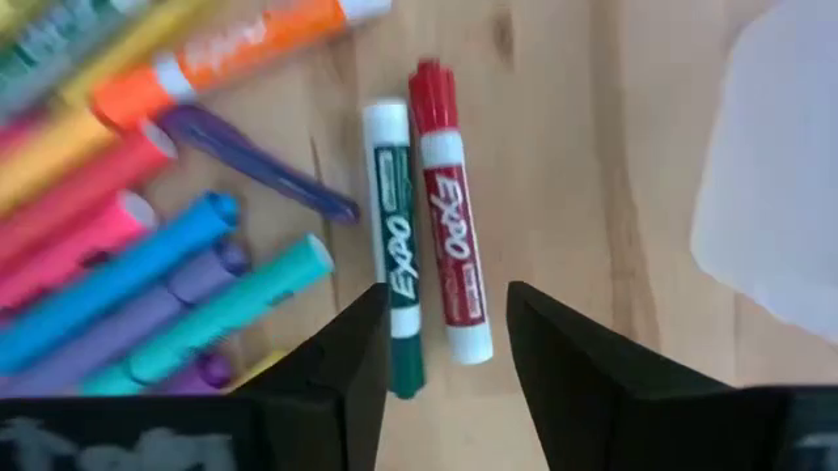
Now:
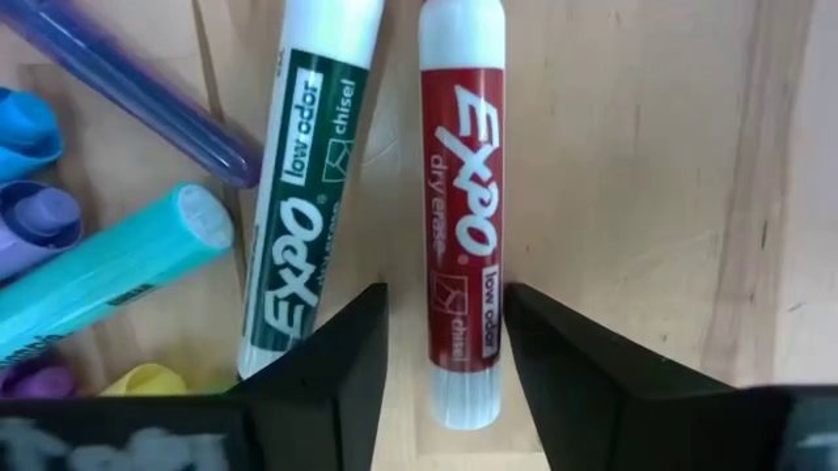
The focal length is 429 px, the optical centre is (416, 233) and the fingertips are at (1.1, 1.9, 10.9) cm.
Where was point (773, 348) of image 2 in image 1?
[653, 305]
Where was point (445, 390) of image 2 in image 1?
[453, 339]
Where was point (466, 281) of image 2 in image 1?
[454, 274]
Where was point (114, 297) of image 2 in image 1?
[271, 299]
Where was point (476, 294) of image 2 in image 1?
[461, 280]
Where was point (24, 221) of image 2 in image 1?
[226, 261]
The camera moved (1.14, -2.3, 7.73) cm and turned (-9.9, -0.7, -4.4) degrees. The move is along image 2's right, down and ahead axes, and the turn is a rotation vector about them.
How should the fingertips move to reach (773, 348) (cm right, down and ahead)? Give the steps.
Match in image 1: (653, 305)
Lens distortion: small
Without the rotation = (653, 305) rotated by (9.9, 0.7, 4.4) degrees = (652, 248)
Parallax in x = 652 - 773 = -121 px
Pixels from centre = 652 - 416 = 236 px
Depth = (focal length × move right - pixels from centre × move ahead) / parallax = (429 × 1.14 - 236 × 7.73) / (-121) = (489.06 - 1824.28) / (-121) = -1335.22 / (-121) = 11.0 cm
Right of the camera ≈ 9.3 cm
Down from the camera ≈ 3.0 cm
From the fingertips = (right, down, depth) - fingertips = (9.3, 3.0, 11.0) - (1.1, 1.9, 10.9) = (8.2, 1.1, 0.1) cm
Between the fingers? no
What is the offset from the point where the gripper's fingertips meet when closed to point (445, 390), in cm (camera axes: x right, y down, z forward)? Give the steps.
Match in image 1: (453, 339)
Lens distortion: small
Without the rotation = (453, 339) rotated by (9.9, 0.7, 4.4) degrees = (452, 266)
Parallax in y = 266 - 390 = -124 px
Pixels from centre = 266 - 233 = 33 px
Depth = (focal length × move down - pixels from centre × move ahead) / parallax = (429 × (-2.3) - 33 × 7.73) / (-124) = (-986.7 - 255.09) / (-124) = -1241.79 / (-124) = 10.0 cm
Right of the camera = (x - centre x) × depth / focal length = (445 - 416) × 10.0 / 429 = 0.7 cm
Down from the camera = (y - centre y) × depth / focal length = (390 - 233) × 10.0 / 429 = 3.7 cm
From the fingertips = (right, down, depth) - fingertips = (0.7, 3.7, 10.0) - (1.1, 1.9, 10.9) = (-0.4, 1.8, -0.9) cm
Between the fingers? maybe
